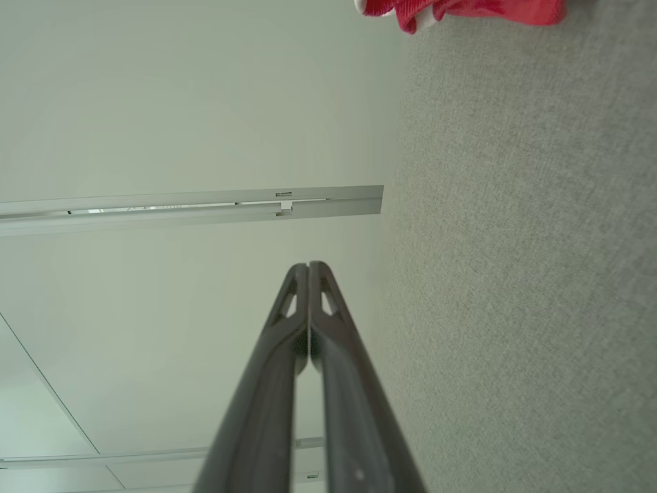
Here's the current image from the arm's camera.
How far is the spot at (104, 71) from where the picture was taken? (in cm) I'd say 45.3cm.
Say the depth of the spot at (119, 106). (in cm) About 47.8cm from the camera.
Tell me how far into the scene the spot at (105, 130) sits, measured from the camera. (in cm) Looks like 49.1cm.
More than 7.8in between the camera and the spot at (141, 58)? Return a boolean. True
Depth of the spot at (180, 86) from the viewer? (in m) It's 0.484m away.
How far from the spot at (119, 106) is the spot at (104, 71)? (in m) Around 0.050m.
